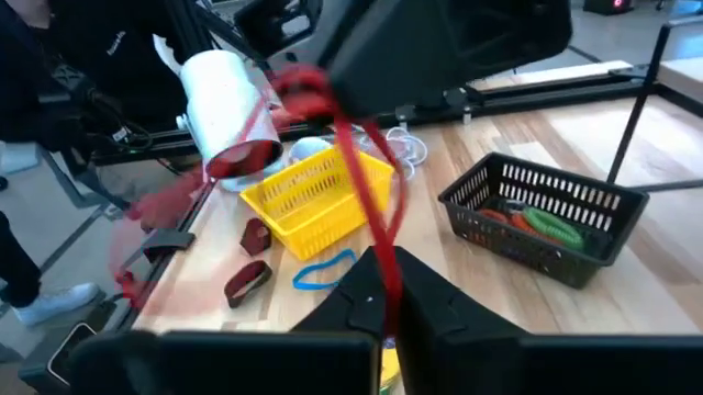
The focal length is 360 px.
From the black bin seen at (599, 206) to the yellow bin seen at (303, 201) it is 340 millimeters.
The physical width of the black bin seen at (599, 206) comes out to 157 millimeters.
